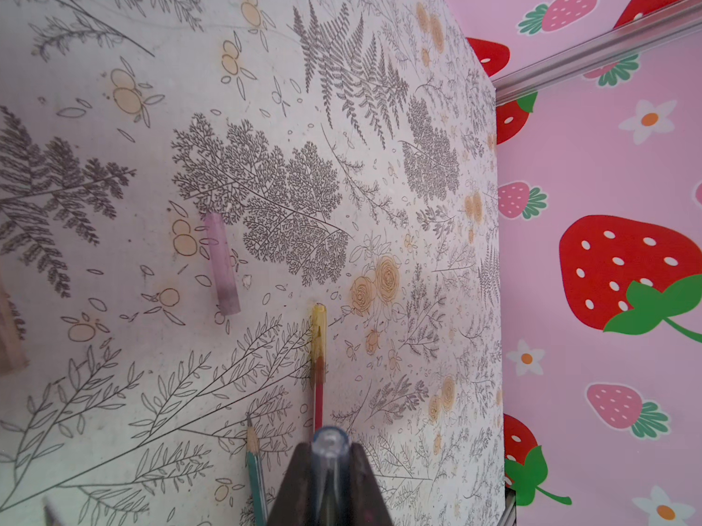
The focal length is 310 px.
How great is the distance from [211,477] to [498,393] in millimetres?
501

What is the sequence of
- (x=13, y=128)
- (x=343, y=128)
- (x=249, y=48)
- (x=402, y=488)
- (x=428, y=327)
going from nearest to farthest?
(x=13, y=128) < (x=249, y=48) < (x=343, y=128) < (x=402, y=488) < (x=428, y=327)

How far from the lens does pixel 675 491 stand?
0.462m

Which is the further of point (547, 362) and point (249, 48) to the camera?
point (547, 362)

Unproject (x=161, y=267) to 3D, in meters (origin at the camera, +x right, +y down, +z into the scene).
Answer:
(-0.083, 0.002, 0.131)

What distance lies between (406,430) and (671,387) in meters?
0.447

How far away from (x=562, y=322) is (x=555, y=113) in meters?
0.342

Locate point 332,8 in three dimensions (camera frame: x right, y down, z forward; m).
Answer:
(-0.015, -0.173, 0.234)

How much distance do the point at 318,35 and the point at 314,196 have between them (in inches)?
4.18

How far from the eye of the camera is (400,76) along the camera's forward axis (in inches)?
12.22

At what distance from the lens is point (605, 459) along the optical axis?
51.1 centimetres

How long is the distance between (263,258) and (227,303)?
32 millimetres

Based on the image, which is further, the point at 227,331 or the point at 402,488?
the point at 402,488

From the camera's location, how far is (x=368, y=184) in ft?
0.850

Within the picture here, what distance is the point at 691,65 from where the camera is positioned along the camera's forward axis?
48.5 cm

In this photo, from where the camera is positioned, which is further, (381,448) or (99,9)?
(381,448)

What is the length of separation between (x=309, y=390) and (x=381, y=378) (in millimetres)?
86

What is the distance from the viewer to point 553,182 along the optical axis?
0.574 m

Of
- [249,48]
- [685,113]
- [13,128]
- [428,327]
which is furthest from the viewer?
[685,113]

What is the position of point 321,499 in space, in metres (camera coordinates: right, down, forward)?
(-0.007, 0.054, 0.074)

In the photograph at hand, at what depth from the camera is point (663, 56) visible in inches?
19.81

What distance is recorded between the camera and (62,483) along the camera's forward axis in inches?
3.93

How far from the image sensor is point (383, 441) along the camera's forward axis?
0.257m
